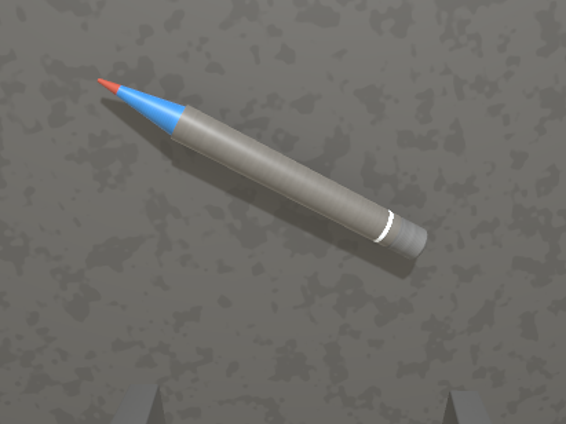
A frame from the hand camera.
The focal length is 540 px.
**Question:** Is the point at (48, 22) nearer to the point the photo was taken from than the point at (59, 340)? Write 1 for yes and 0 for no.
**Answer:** 1

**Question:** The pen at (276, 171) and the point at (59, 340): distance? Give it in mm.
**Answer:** 90 millimeters.

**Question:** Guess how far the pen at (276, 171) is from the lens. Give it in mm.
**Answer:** 148 millimeters.

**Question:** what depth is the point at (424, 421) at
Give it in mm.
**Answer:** 190 millimeters.

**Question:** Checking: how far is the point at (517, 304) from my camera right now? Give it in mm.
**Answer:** 176 millimeters.

